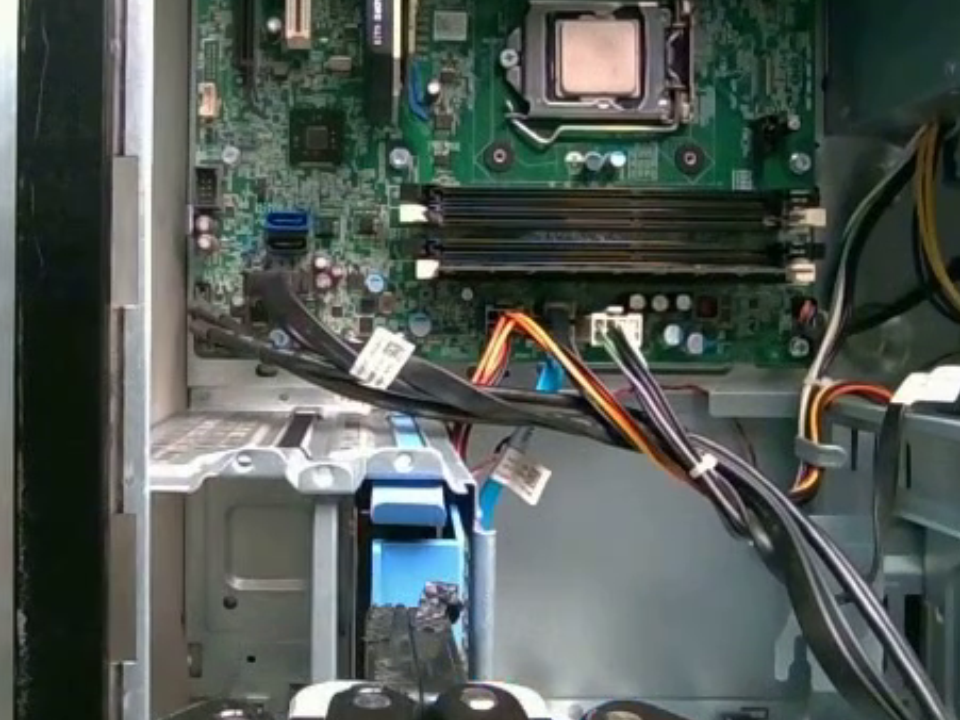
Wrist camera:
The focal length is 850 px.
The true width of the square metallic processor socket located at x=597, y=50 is 1.3 inches.
